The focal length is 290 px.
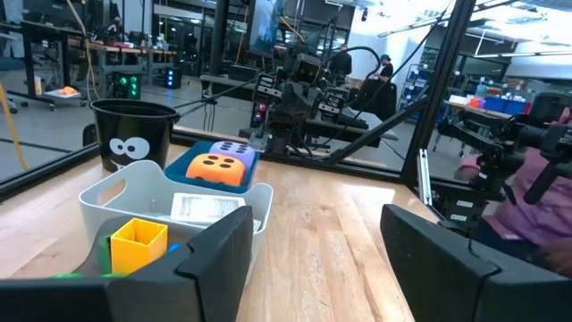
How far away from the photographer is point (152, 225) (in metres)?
0.253

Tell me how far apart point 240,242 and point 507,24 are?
5.009 m

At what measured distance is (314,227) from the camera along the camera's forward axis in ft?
1.606

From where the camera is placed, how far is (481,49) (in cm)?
394.5

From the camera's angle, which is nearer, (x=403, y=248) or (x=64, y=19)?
(x=403, y=248)

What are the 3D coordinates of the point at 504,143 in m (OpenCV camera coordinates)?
(0.578, -0.056, 0.768)

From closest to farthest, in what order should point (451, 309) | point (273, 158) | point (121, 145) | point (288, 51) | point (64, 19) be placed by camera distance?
point (451, 309) < point (121, 145) < point (288, 51) < point (273, 158) < point (64, 19)

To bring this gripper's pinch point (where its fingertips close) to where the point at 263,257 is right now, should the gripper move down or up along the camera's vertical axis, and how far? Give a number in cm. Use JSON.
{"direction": "down", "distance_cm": 10.6}

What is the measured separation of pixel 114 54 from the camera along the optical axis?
3953 millimetres

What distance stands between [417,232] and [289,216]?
1.432 ft

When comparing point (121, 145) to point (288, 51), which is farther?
point (288, 51)

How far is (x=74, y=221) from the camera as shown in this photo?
380 mm

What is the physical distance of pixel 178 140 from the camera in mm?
748

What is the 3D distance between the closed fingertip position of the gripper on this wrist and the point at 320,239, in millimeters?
367

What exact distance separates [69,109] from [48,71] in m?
0.692

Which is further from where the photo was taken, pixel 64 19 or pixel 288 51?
pixel 64 19

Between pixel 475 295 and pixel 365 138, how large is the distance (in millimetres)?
722

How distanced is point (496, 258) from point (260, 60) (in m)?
1.229

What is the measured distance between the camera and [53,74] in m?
3.722

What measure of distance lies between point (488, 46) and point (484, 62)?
19.7cm

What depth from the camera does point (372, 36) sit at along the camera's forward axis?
3.702 meters

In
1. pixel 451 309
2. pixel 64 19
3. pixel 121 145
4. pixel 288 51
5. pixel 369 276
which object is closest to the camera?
pixel 451 309

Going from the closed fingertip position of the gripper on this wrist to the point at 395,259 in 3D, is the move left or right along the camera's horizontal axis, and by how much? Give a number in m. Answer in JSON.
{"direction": "right", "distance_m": 0.025}

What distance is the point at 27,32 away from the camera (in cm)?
337.1

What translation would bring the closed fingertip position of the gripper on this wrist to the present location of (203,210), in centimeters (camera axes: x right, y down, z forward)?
(-11.4, 3.7, 24.2)

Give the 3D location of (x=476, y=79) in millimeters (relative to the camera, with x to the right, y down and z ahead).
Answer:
(2666, -1208, 4062)

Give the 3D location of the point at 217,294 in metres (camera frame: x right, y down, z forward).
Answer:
(-0.017, 0.032, 0.070)
